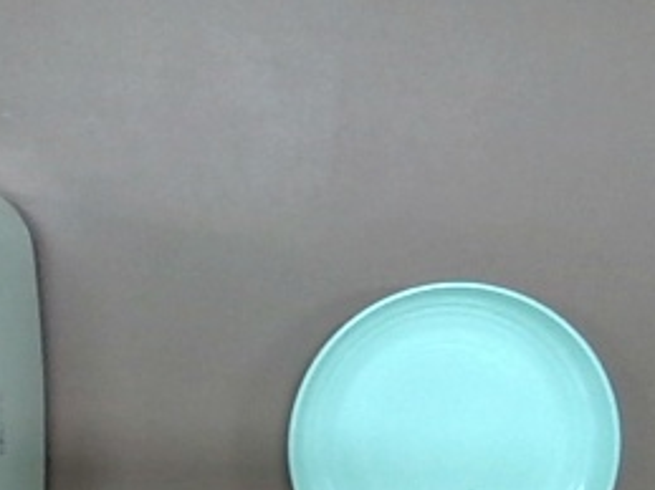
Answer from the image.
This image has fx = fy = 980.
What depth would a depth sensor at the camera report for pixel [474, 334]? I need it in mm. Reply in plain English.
Around 603 mm.

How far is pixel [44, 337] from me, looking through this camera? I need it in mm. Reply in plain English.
Somewhere near 587 mm.

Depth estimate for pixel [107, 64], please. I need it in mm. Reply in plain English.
588 mm from the camera.

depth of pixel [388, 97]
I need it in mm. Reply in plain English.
It's about 602 mm away.

